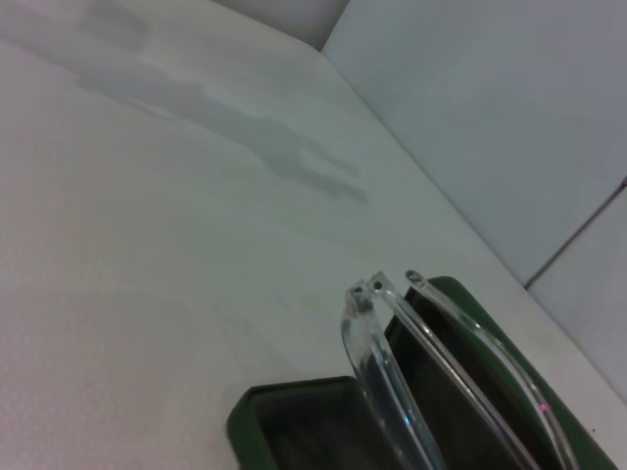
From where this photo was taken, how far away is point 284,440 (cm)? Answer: about 21.6 cm
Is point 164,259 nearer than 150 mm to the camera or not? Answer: nope
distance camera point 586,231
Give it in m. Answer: about 0.463 m
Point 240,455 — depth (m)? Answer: about 0.204 m
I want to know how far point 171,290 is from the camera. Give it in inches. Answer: about 10.0 in
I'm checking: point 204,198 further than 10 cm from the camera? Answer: yep
